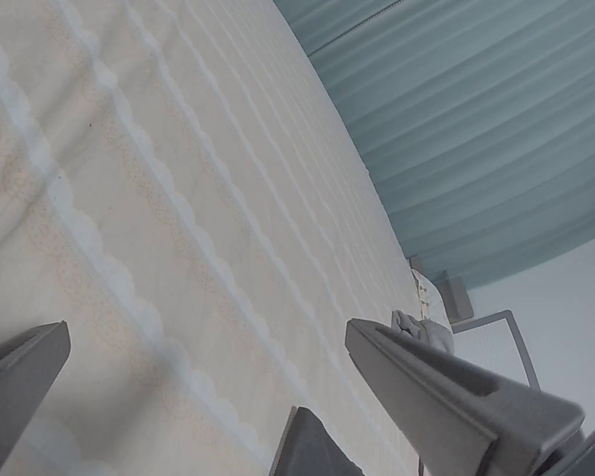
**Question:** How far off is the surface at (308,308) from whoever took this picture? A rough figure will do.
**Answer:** 13 inches.

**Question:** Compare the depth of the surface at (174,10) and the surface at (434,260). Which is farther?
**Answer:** The surface at (434,260).

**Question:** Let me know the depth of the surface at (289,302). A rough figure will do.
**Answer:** 12 inches.

